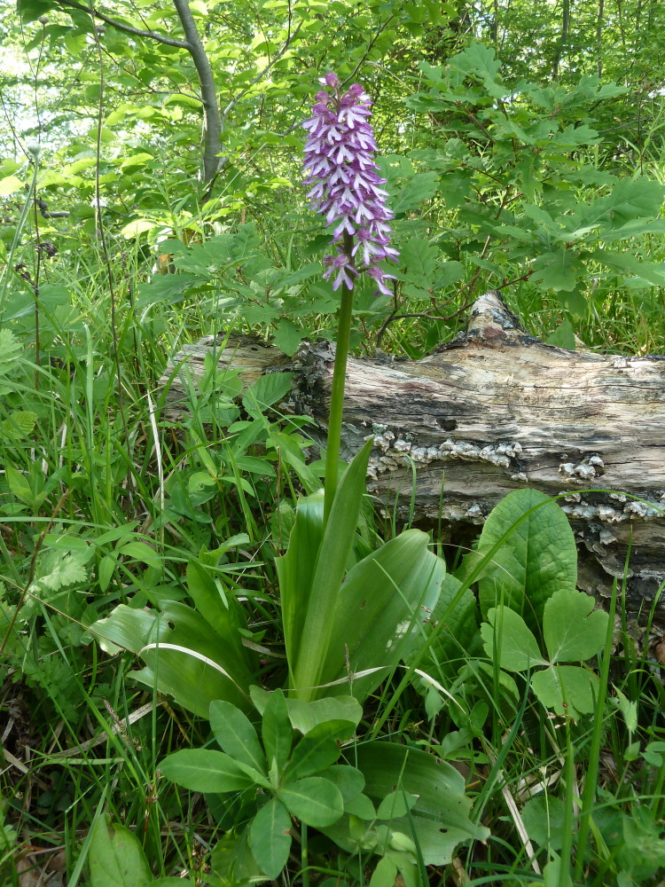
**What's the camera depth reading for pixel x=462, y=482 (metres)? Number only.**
0.501

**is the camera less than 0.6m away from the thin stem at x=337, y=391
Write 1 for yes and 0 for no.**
1

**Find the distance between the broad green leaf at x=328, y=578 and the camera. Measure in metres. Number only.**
0.354

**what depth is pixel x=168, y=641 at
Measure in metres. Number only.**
0.383

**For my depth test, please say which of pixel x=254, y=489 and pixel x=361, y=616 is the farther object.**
pixel x=254, y=489

